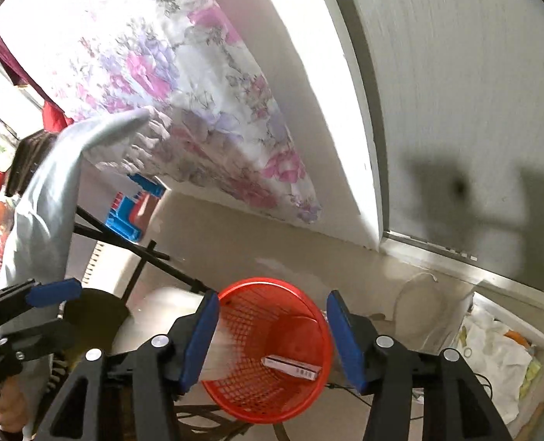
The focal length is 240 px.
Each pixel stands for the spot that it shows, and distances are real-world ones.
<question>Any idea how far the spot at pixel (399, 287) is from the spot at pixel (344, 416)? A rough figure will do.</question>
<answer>403 mm.</answer>
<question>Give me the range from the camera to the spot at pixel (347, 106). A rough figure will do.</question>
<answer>278 mm.</answer>
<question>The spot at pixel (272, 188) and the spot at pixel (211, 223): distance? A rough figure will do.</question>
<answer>756 mm.</answer>
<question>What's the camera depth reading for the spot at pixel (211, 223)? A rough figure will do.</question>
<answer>1069 mm.</answer>
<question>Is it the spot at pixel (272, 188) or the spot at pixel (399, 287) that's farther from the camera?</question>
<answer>The spot at pixel (399, 287).</answer>
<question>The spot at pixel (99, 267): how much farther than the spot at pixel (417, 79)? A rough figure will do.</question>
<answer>913 mm.</answer>
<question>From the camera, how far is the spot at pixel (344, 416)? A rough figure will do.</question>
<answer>459 mm.</answer>
